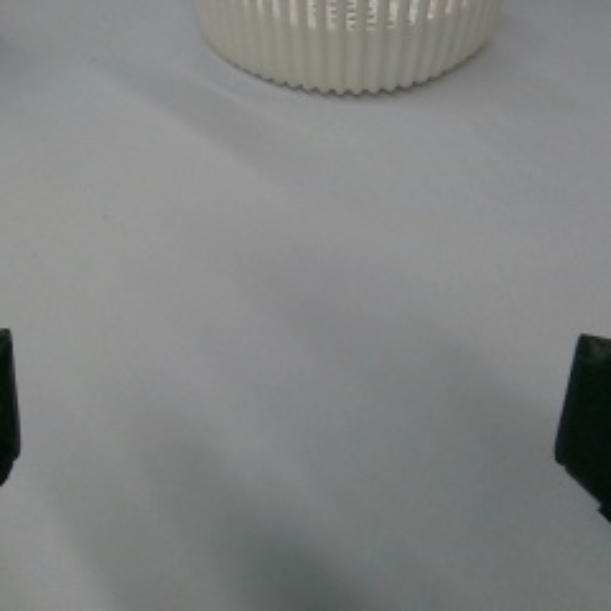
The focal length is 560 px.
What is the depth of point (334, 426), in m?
0.157
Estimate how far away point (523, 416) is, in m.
0.152
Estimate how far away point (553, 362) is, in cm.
15.9
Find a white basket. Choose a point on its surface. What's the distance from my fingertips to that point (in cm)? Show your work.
Where the fingertips would meet: at (274, 337), depth ≈ 11.2 cm
White basket: at (332, 44), depth ≈ 22.4 cm
Forward = object depth - fingertip depth = 22.4 - 11.2 = 11.2 cm
Right of the fingertips ≈ 3.2 cm
Down from the fingertips ≈ -11.3 cm
Straight-line distance = √(forward² + right² + down²) = √(11.2² + 3.2² + (-11.3)²) = 16.2 cm
